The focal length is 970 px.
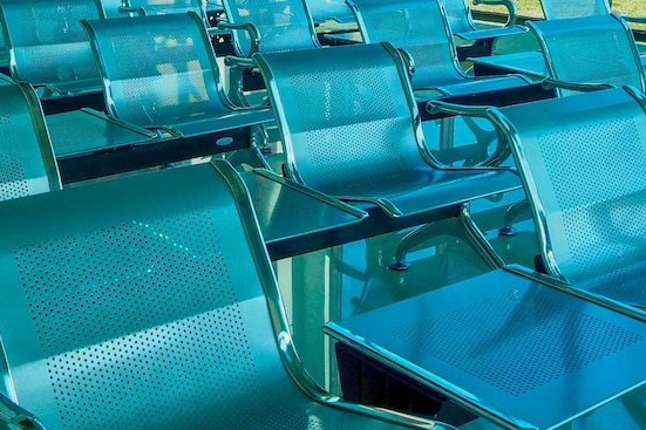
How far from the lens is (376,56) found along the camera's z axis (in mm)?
3181

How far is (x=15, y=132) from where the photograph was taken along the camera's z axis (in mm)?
2451

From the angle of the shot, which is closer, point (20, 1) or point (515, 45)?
point (20, 1)

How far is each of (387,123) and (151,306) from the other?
1.60 meters

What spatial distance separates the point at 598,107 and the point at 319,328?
3.84 ft

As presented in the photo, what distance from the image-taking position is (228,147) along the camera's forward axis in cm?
355

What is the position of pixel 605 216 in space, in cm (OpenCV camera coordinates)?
(71, 0, 239)

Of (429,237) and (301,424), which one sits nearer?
(301,424)

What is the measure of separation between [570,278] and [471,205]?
210 cm

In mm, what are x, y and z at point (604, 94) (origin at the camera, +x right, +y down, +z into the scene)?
(739, -318, 2517)

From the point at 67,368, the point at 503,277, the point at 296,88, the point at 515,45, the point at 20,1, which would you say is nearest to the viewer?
the point at 67,368

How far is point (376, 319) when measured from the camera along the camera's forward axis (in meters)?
1.96

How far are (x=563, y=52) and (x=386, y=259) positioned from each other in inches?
47.4

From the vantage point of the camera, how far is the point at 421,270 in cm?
357

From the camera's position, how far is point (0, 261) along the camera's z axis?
1.60 metres

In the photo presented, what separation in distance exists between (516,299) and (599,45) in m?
2.43

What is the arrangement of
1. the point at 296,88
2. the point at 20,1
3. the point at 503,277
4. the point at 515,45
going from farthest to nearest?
the point at 515,45 → the point at 20,1 → the point at 296,88 → the point at 503,277

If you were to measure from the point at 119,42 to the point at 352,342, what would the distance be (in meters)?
2.20

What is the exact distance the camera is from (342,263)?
12.1ft

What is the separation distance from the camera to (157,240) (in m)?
1.78

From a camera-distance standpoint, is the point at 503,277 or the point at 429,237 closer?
the point at 503,277

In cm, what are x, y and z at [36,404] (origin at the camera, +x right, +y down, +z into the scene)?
(-46, 31, 160)

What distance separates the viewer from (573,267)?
90.0 inches
